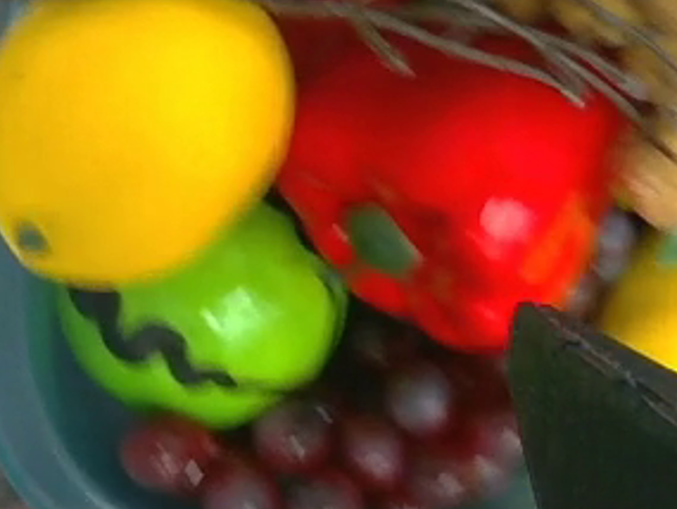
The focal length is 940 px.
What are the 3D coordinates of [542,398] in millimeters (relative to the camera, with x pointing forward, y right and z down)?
(136, 29, 20)

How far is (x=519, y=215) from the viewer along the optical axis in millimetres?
200

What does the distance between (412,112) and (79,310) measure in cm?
10.1

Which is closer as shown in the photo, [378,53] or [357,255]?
[378,53]

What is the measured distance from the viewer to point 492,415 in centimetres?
26.2

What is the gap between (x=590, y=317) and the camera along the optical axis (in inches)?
11.93

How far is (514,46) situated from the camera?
0.661ft

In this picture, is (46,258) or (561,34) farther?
(561,34)

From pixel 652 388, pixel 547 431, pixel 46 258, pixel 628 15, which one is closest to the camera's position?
pixel 652 388

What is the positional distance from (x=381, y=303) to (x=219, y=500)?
66 mm

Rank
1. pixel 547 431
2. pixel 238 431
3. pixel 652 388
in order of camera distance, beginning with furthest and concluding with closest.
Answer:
pixel 238 431
pixel 547 431
pixel 652 388

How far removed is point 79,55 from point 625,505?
4.97 inches

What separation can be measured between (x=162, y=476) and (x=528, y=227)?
0.368 feet

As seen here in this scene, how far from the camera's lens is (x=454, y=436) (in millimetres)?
263

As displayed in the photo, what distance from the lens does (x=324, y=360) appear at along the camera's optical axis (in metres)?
0.268

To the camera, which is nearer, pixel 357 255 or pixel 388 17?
pixel 388 17

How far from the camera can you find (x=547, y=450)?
134 millimetres

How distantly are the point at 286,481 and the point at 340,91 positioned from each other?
0.106m

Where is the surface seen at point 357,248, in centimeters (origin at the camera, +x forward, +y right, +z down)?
(23.0, 0.4, -0.2)

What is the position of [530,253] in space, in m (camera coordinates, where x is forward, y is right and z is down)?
(0.206, 0.041, -0.001)

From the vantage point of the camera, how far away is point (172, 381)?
239mm

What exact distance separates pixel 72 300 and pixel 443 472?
0.111 m

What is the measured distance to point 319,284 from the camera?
25.1 centimetres
